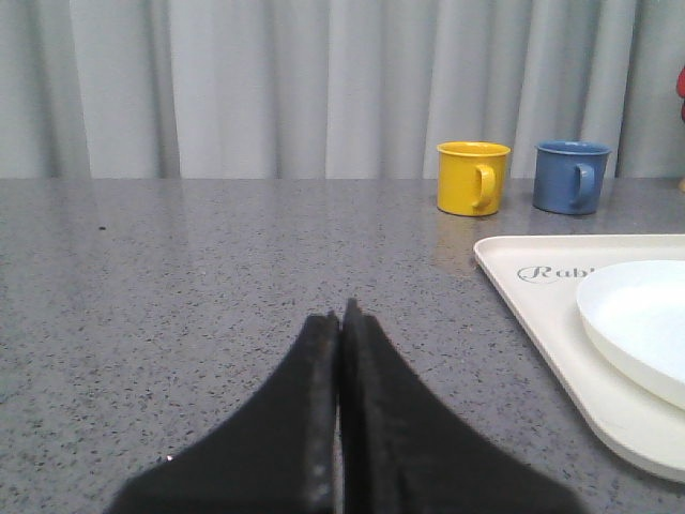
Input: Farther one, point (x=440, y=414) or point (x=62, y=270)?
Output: Point (x=62, y=270).
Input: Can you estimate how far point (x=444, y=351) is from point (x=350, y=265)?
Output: Around 5.6 inches.
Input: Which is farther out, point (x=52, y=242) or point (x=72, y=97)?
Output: Point (x=72, y=97).
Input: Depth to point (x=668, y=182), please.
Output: Around 28.1 inches.
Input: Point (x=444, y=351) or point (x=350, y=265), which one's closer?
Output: Point (x=444, y=351).
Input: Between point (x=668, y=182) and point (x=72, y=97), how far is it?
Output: Around 31.6 inches.
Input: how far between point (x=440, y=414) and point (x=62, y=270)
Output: Around 16.5 inches.
